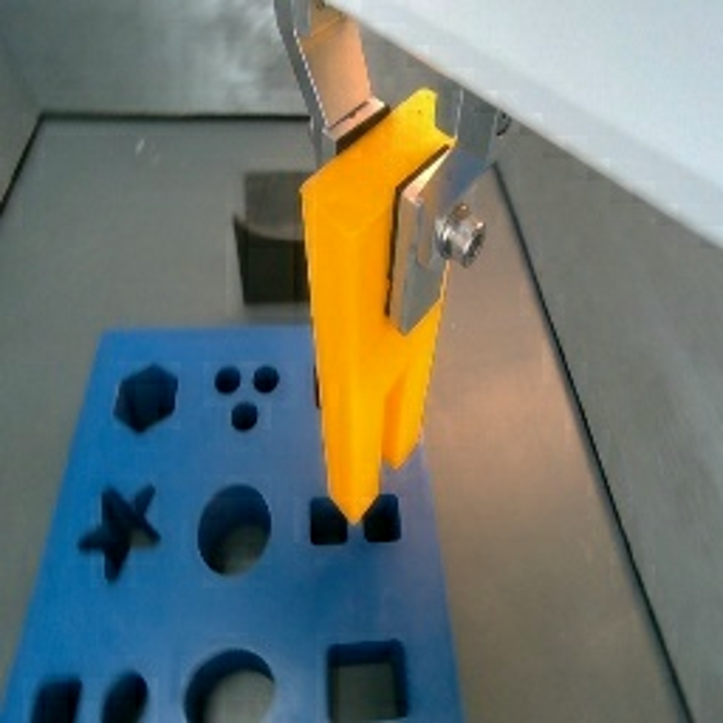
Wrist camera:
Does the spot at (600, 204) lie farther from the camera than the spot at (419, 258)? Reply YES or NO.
YES
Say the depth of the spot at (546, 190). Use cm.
46.5cm
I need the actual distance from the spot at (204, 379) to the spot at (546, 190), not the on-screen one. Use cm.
37.5cm
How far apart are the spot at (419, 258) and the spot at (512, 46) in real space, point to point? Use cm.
5.0cm
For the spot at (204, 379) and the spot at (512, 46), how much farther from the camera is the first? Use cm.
24.0cm
